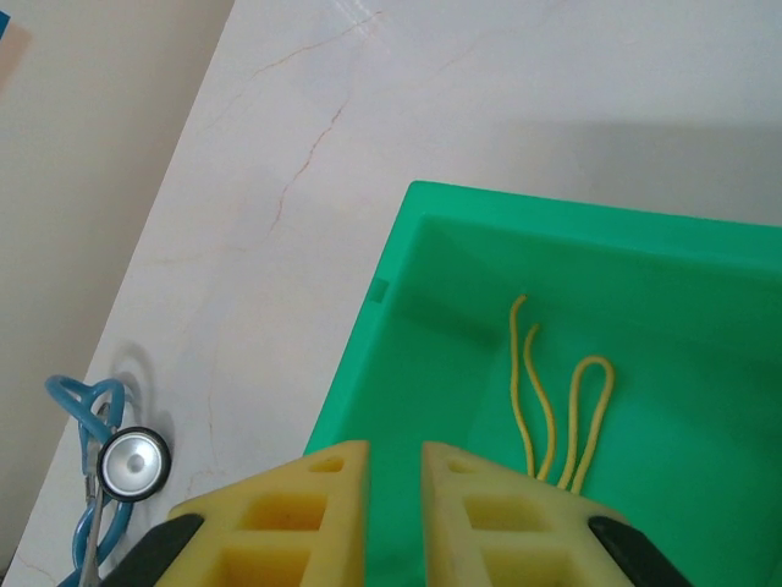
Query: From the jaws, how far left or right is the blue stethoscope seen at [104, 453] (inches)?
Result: Just about 7.2 inches left.
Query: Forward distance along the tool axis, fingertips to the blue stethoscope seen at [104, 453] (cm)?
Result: 15.4 centimetres ahead.
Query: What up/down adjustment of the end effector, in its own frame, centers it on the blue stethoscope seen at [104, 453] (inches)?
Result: It's 6.1 inches down.
